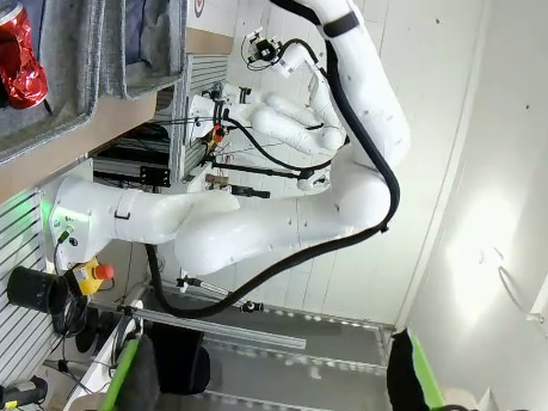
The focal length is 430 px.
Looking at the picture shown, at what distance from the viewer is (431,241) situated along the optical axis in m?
3.846

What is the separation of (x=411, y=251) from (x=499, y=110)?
1.569m

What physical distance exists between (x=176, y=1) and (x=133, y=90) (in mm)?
244

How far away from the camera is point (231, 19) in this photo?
262.3 cm

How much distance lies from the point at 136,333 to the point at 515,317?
2.217m

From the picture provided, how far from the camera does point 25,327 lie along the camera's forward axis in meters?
0.789

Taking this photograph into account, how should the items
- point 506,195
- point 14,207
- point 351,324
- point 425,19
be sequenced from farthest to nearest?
1. point 351,324
2. point 425,19
3. point 506,195
4. point 14,207

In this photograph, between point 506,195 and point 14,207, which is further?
point 506,195

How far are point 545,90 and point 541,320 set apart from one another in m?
1.420

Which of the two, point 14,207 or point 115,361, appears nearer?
point 14,207

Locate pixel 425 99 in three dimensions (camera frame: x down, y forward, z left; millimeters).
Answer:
(-908, 3471, -1294)

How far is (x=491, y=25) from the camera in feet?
10.261

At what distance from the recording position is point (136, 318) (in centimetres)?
120.5

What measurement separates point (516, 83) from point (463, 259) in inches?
55.57

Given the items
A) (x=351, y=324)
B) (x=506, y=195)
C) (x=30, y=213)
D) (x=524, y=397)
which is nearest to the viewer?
(x=30, y=213)

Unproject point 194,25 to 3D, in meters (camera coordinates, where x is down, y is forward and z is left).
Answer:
(-0.813, 1.812, 0.348)

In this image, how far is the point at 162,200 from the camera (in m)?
0.890

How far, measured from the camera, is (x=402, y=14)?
10.739 ft

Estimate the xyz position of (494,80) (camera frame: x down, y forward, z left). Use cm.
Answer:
(-100.5, 303.6, -175.4)

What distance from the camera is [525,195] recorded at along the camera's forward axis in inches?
96.65

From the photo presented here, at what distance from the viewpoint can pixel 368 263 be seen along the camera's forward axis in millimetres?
3982

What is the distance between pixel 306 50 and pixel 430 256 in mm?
2719

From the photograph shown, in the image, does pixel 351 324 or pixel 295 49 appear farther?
pixel 351 324
